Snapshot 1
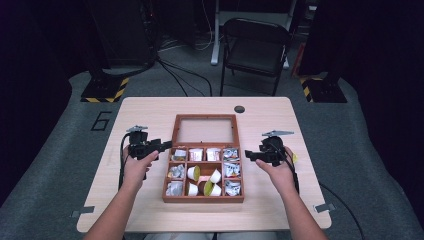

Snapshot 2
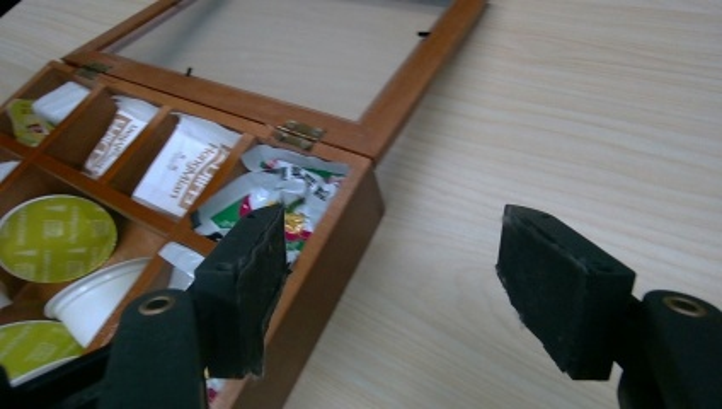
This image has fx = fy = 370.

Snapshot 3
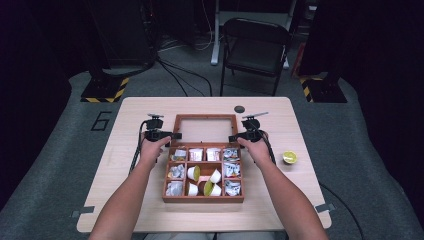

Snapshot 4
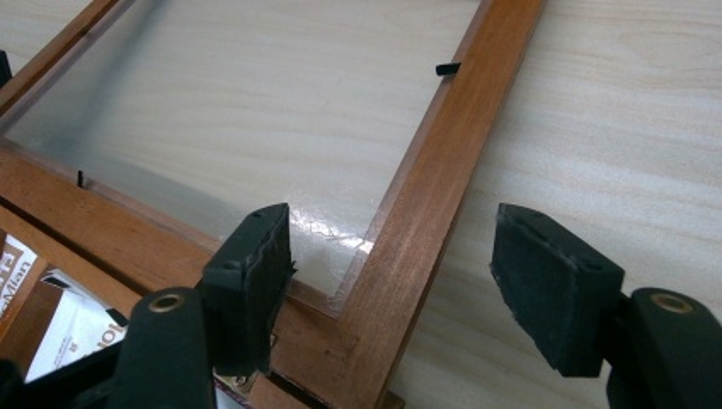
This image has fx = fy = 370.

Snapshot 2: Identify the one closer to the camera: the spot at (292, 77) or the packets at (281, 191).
the packets at (281, 191)

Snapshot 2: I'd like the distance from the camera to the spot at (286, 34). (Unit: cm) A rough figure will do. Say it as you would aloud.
thirty-one centimetres

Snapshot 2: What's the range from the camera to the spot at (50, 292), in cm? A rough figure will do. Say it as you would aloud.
twenty-three centimetres

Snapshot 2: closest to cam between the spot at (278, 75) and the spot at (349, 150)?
the spot at (349, 150)

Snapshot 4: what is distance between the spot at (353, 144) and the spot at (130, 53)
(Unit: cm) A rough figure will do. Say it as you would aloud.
nineteen centimetres

